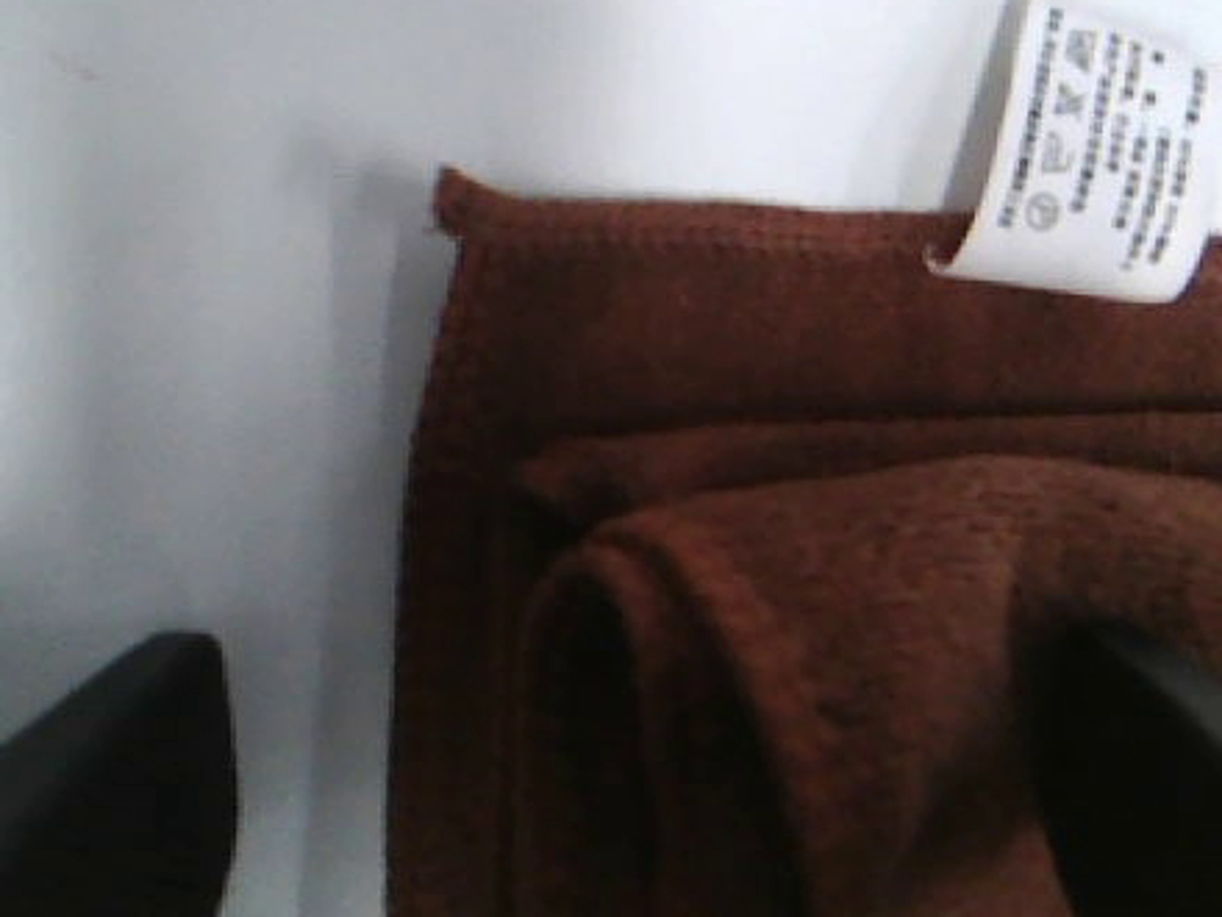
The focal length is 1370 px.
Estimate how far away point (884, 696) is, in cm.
10.2
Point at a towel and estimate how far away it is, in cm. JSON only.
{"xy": [745, 546], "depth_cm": 10.9}
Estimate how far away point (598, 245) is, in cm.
13.5
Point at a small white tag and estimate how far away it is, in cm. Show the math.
Pixel: (1098, 190)
Opposite edges: (1065, 289), (1141, 37)
Span in the image = √((1141 - 1065)² + (289 - 37)²) = 263 px
True span ≈ 2.9 cm
Depth = focal length × true span / span in the image = 1370 × 2.9 / 263 = 15.1 cm
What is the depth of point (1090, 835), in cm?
11.3
